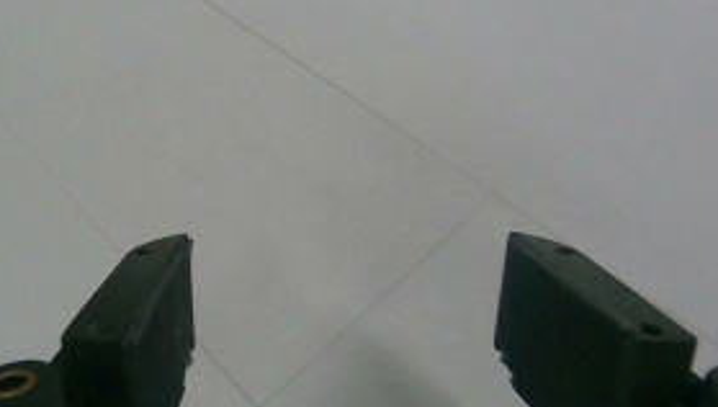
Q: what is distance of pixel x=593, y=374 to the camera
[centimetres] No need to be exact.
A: 7
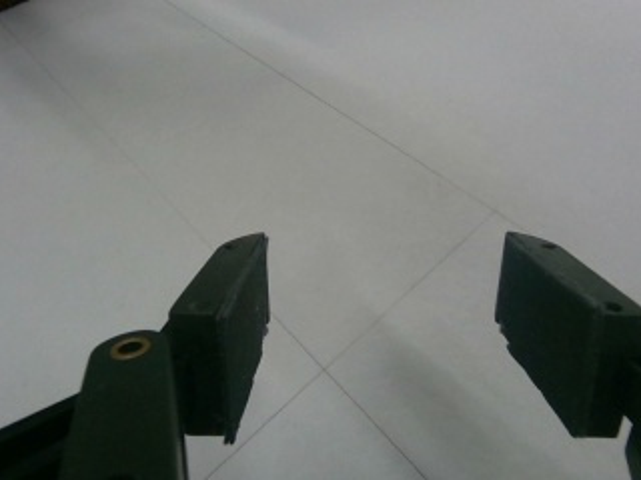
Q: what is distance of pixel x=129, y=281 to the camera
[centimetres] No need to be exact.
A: 18
